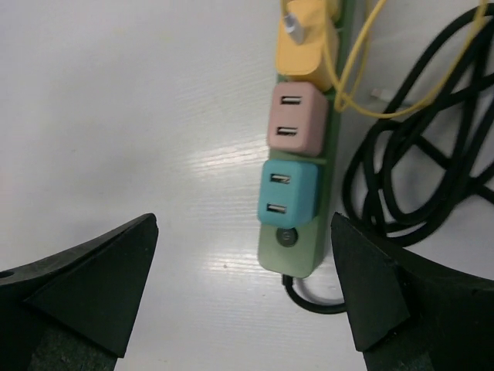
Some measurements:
| the green power strip near (289, 255) left-right relation to gripper | right |
